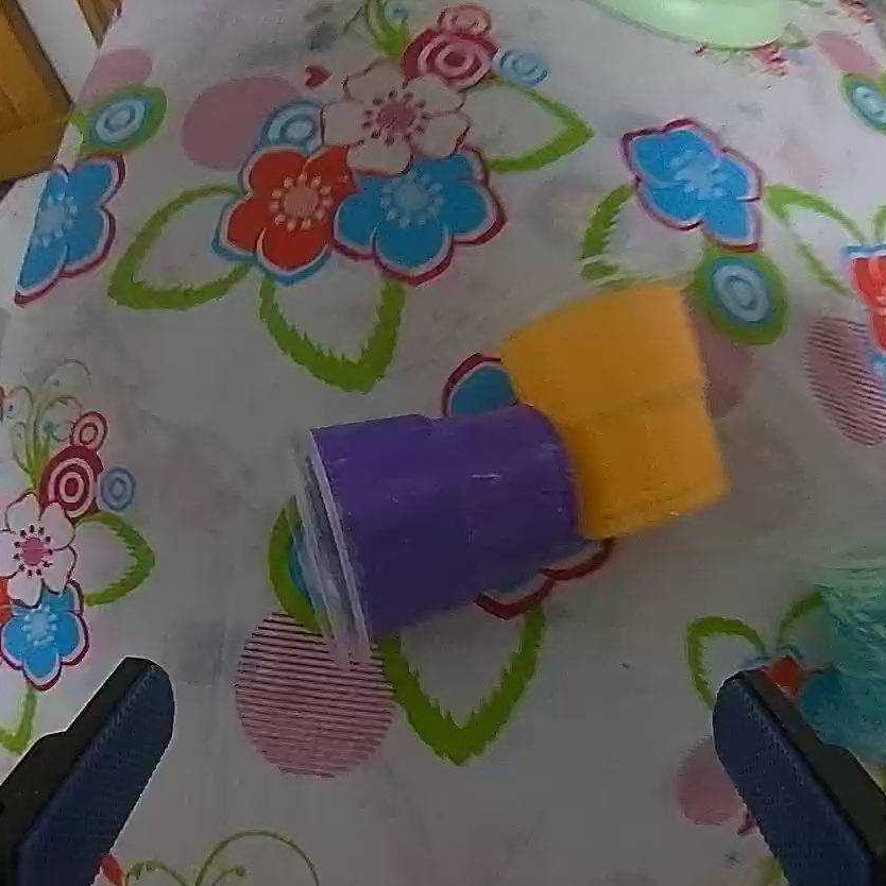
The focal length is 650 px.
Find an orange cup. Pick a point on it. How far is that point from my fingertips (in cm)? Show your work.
Where the fingertips would meet: at (437, 647), depth ~ 13.1 cm
Orange cup: at (612, 367), depth ~ 18.5 cm
Forward = object depth - fingertip depth = 18.5 - 13.1 = 5.4 cm
Right of the fingertips ~ 5.1 cm
Down from the fingertips ~ -6.7 cm
Straight-line distance = sqrt(forward**2 + right**2 + down**2) = sqrt(5.4**2 + 5.1**2 + (-6.7)**2) = 10.0 cm
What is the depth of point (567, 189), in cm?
27.2
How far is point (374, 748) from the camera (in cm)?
21.7
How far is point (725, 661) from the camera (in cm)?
22.9
